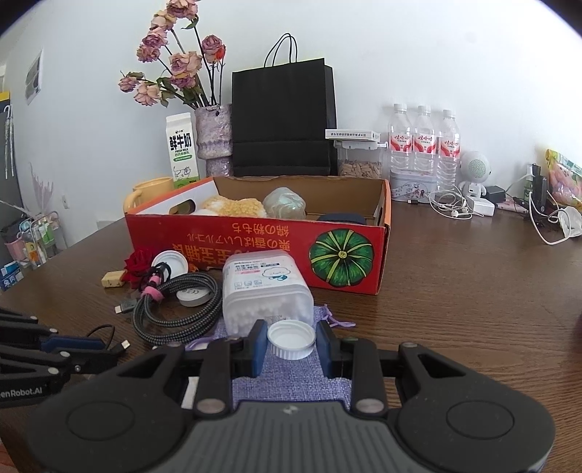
### Along the viewing direction, how far away is point [286, 88], in centimetres?
53.3

### Looking at this photo, what's the depth of point [434, 126], in centimetres?
52.9

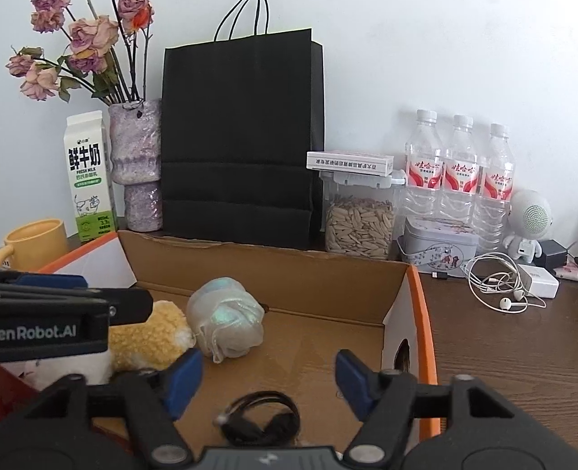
### Along the viewing direction, how far away is point [495, 404], in centimetres?
6.6

### Looking at this photo, what's the depth of point [177, 318], in centimetres?
23.5

